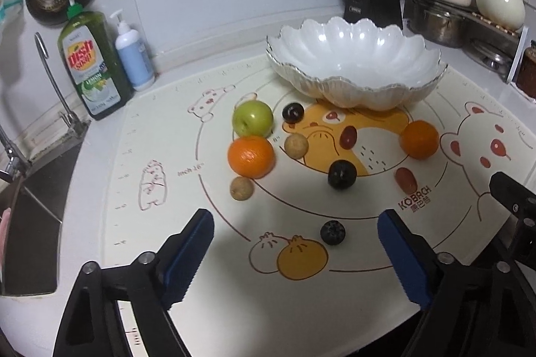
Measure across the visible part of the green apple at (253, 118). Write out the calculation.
Physical span ≈ 4.7 cm
Endpoints: (232, 117), (273, 119)
Span in pixels = √((273 - 232)² + (119 - 117)²) = 41 px
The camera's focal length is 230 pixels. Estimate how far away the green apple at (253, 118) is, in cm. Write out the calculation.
Depth = focal length × physical span / span in pixels = 230 × 4.7 / 41 = 26.4 cm
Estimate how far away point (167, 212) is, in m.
0.210
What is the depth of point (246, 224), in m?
0.201
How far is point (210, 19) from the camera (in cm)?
44.3
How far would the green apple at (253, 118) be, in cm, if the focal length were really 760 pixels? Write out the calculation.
Depth = focal length × physical span / span in pixels = 760 × 4.7 / 41 = 87.1 cm
